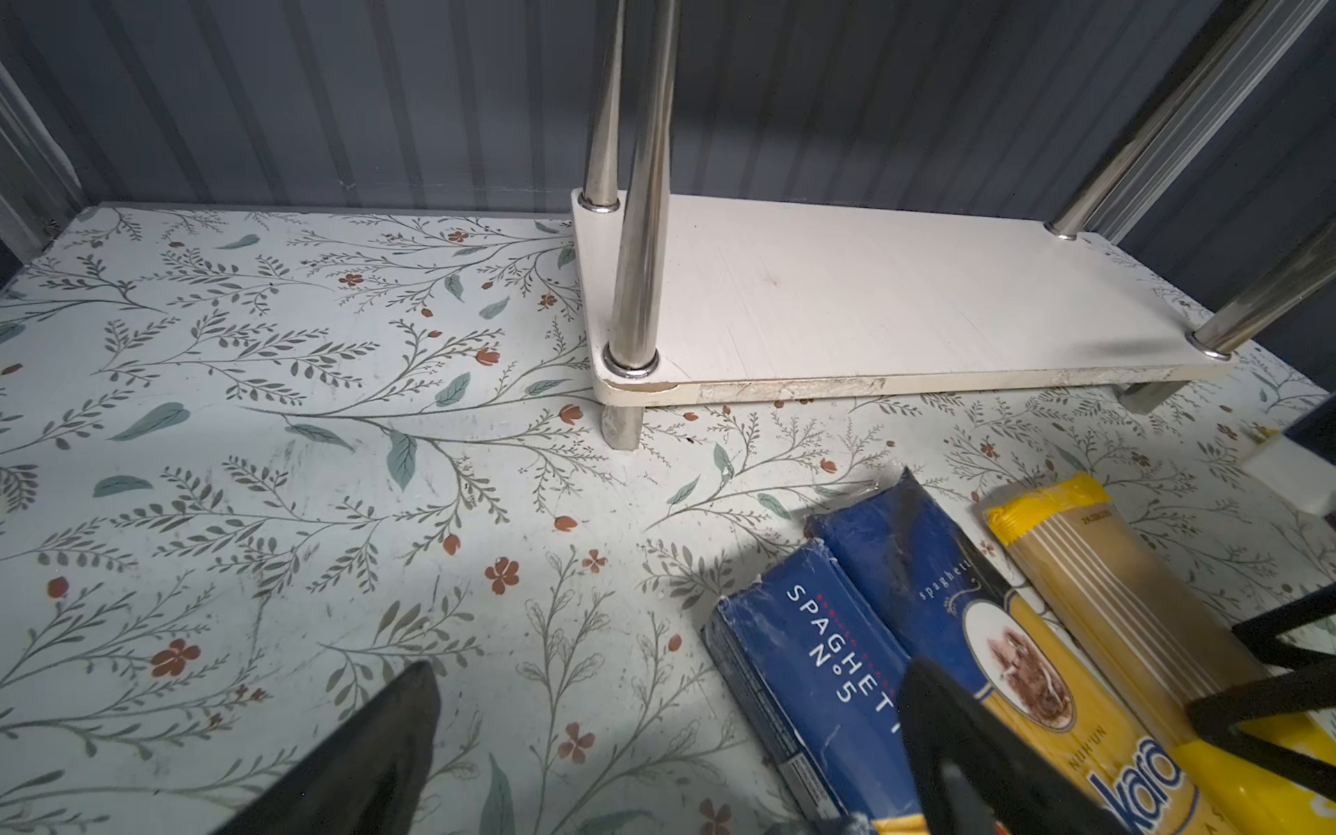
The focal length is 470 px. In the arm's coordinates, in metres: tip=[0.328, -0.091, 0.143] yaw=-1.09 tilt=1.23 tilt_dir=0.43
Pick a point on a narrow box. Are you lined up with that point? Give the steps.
Narrow box: at (809, 673)
Spot straight below the gripper: (619, 791)
Gap right in the image ≈ 0.072 m
Gap up in the image ≈ 0.031 m
Image right, in the arm's axes = (cos(yaw), sin(yaw)) = (cos(-1.09), sin(-1.09)) = (0.462, -0.887)
Image up, in the arm's axes = (-sin(yaw), cos(yaw)) = (0.887, 0.462)
Move = gap right * image right + gap up * image up = 0.072 * (0.462, -0.887) + 0.031 * (0.887, 0.462) = (0.061, -0.050) m
New position = tip + move = (0.328, -0.091) + (0.061, -0.050) = (0.389, -0.141) m
Length of the move = sqrt(0.061^2 + (-0.050)^2) = 0.079 m
Lined up (within 0.02 m)? 0.079 >= 0.02, so no
